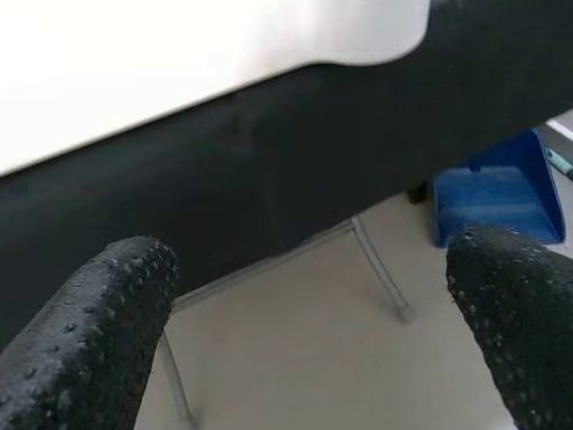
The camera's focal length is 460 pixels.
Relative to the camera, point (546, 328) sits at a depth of 0.07 meters.
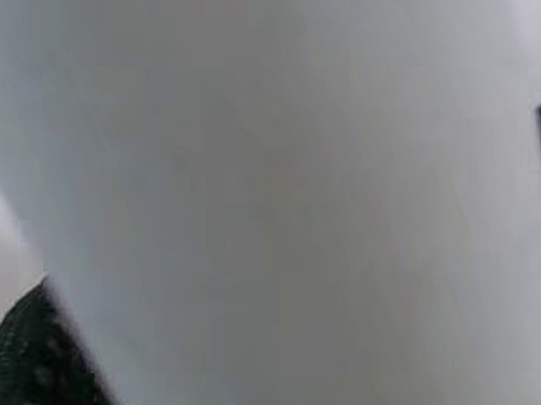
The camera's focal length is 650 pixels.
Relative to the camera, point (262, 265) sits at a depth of 0.05 meters.
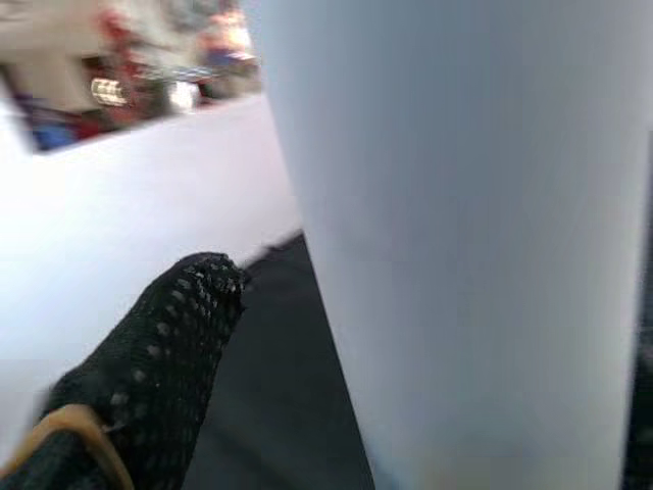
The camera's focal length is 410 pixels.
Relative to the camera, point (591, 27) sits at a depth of 0.04 meters.
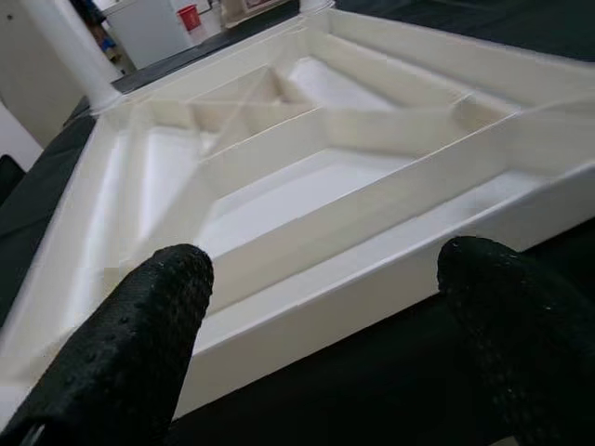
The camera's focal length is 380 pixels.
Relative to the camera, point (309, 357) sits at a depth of 0.15 meters.
